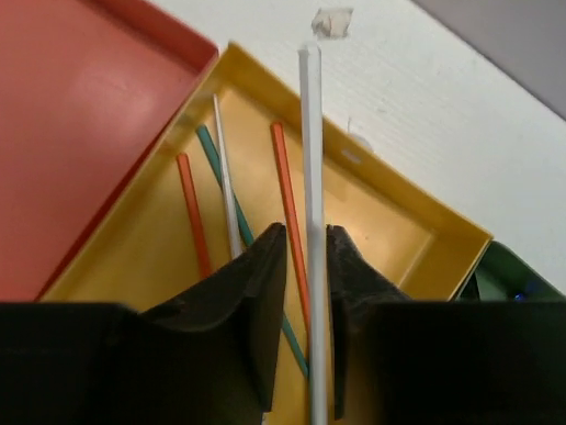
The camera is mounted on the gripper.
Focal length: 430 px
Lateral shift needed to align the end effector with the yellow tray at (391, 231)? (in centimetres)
Right by 5.3 cm.
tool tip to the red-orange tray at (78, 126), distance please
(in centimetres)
18.8 cm.
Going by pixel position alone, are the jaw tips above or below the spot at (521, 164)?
Below.
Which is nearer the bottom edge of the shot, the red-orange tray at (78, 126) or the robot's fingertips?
The robot's fingertips.
